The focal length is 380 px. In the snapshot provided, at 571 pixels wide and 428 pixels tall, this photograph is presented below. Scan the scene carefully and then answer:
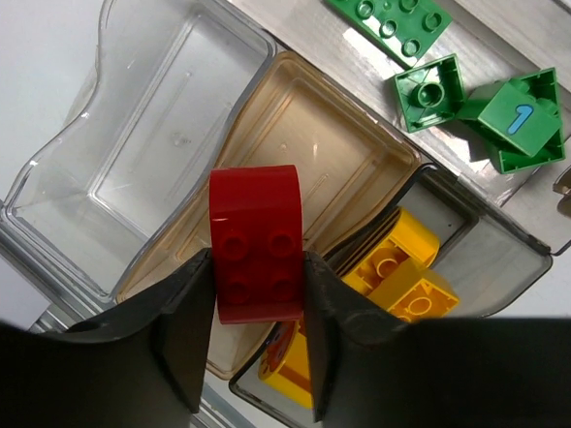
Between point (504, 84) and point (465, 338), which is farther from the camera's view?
point (504, 84)

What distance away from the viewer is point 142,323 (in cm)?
7.4

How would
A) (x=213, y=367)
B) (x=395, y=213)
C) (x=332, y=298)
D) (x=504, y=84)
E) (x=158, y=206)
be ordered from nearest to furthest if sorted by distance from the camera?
(x=332, y=298) → (x=504, y=84) → (x=213, y=367) → (x=395, y=213) → (x=158, y=206)

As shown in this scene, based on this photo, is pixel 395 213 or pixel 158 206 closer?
pixel 395 213

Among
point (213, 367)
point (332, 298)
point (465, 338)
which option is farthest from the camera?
point (213, 367)

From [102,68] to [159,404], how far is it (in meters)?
0.181

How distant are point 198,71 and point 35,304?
0.220 m

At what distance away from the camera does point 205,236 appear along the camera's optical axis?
261 mm

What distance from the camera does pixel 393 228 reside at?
22.1 cm

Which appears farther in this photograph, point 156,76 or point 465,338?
point 156,76

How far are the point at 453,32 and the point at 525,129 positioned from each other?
0.255 feet

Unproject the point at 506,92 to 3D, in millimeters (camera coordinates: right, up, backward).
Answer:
(95, 53, -167)

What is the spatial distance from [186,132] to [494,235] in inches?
7.69

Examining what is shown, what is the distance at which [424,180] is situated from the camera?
23.5 cm

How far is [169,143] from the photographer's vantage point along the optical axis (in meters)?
0.247

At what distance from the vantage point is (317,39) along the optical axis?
221 mm

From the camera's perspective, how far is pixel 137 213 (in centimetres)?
26.3

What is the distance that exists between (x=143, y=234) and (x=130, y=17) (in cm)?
14.0

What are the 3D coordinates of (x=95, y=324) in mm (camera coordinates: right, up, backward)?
(-38, -22, -74)

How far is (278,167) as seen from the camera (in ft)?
0.479

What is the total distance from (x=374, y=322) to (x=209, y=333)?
0.226 feet

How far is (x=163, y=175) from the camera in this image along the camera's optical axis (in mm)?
253

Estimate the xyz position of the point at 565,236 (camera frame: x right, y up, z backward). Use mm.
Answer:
(172, -14, -237)
